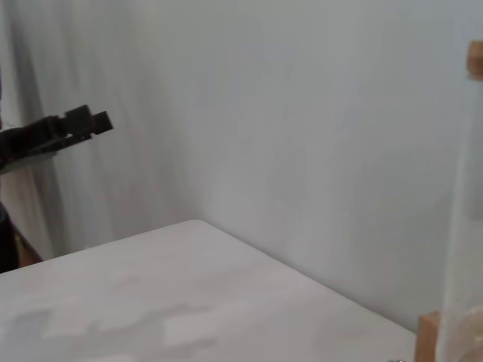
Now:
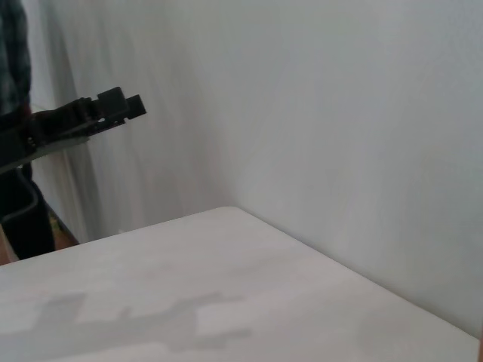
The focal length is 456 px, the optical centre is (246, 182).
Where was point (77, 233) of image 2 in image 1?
[41, 250]
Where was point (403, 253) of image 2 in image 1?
[356, 260]
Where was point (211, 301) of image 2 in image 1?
[177, 312]
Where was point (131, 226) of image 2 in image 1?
[98, 242]
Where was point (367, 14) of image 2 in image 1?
[318, 40]
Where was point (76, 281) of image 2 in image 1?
[42, 297]
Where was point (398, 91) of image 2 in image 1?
[347, 111]
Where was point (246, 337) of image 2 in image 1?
[210, 345]
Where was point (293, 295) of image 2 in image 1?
[255, 304]
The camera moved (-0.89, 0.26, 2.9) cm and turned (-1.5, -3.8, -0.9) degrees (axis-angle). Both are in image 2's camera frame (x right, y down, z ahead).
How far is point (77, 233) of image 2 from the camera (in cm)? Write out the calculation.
Same point in image 1: (41, 250)
Lens distortion: small
Corrected for the turn = (41, 250) rotated by (1.5, 3.8, 0.9) degrees = (76, 233)
Shift in x = 76 - 77 = -1 px, too small to triangulate
Estimated depth ≈ 222.9 cm
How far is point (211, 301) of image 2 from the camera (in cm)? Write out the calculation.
Same point in image 1: (177, 312)
Lens distortion: small
Corrected for the turn = (177, 312) rotated by (1.5, 3.8, 0.9) degrees = (206, 297)
Shift in x = 206 - 211 = -5 px, too small to triangulate
Estimated depth ≈ 57.1 cm
